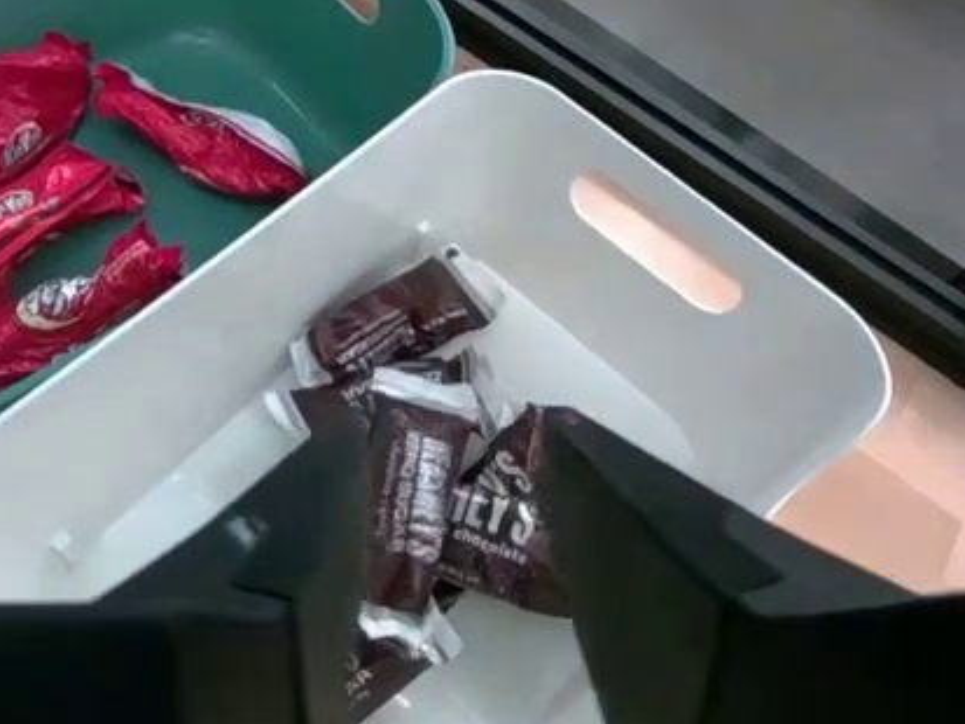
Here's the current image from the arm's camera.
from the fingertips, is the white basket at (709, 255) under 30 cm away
yes
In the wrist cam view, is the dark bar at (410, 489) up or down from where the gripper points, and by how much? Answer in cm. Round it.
6 down
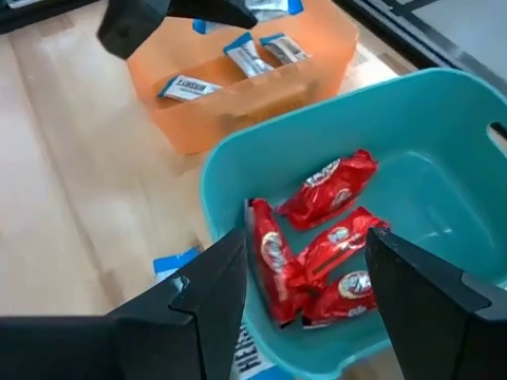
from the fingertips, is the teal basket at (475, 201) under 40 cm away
yes
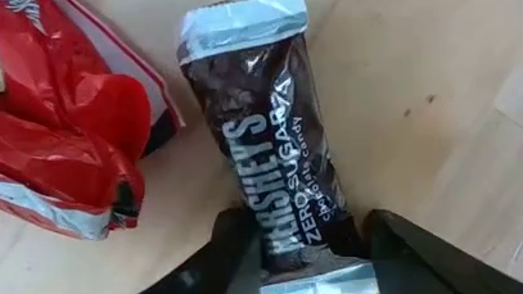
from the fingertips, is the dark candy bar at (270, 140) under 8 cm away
yes
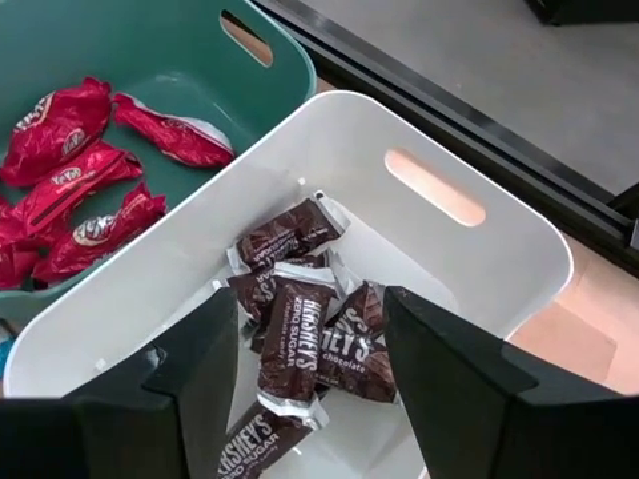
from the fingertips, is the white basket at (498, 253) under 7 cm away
no
